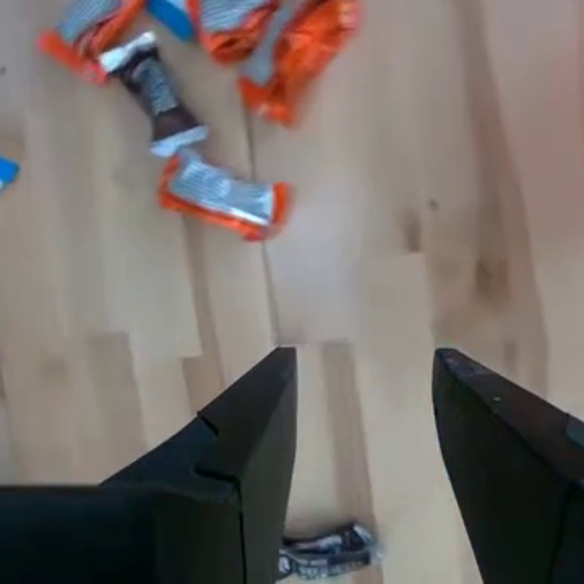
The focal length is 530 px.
<question>left shift needed to align gripper with the lone orange-and-silver bar? Reply YES or NO.</question>
<answer>YES</answer>
<question>Advance the TCP 280 mm along its approach direction: would it remain short of the lone orange-and-silver bar? Reply YES or NO.</question>
<answer>NO</answer>
